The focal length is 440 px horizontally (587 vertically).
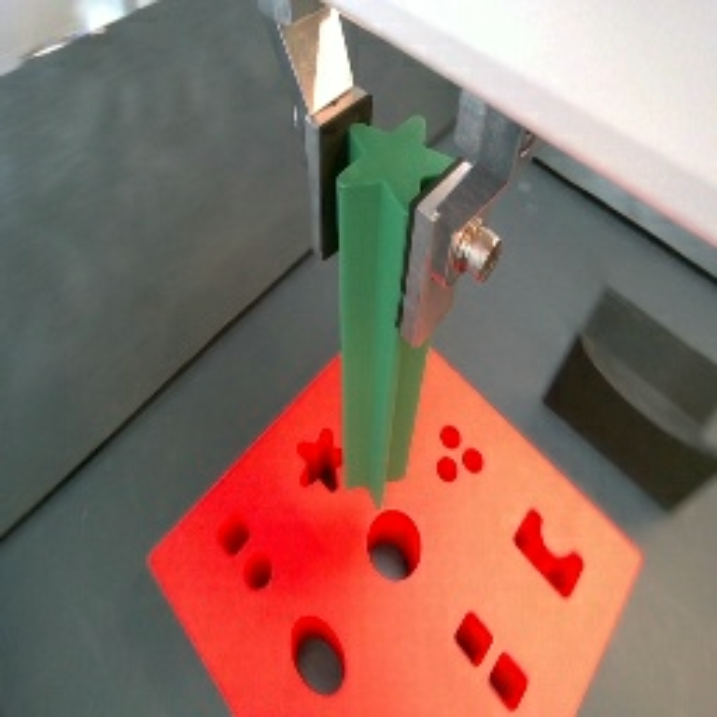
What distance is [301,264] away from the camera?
458 mm

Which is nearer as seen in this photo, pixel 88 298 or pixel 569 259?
pixel 88 298

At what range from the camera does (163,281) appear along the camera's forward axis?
14.81 inches

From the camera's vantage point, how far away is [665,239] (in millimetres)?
477

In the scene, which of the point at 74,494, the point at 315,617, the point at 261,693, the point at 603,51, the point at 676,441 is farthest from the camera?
the point at 74,494

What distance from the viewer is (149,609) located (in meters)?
0.308

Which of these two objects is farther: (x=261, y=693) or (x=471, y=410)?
(x=471, y=410)

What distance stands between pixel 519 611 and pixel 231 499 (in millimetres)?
191

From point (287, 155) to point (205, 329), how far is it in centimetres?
15.4

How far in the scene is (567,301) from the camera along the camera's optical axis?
0.445 m

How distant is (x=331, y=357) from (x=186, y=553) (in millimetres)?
183

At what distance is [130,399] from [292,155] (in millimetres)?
232

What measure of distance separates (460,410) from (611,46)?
0.901 ft

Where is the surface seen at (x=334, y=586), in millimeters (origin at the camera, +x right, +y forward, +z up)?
(-9, 271, -105)

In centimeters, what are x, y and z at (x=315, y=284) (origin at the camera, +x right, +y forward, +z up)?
(-3.5, 44.6, 5.9)

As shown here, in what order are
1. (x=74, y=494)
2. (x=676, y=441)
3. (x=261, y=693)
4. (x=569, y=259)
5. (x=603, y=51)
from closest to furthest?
(x=603, y=51), (x=261, y=693), (x=676, y=441), (x=74, y=494), (x=569, y=259)

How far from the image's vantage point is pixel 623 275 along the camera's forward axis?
0.464 meters

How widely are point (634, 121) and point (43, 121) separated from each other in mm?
389

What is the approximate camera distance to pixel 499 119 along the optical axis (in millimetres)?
97

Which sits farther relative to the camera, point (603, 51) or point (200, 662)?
point (200, 662)

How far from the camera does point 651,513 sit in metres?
0.348

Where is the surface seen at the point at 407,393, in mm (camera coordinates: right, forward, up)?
(24, 183, -10)

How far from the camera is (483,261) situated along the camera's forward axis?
10.7 cm
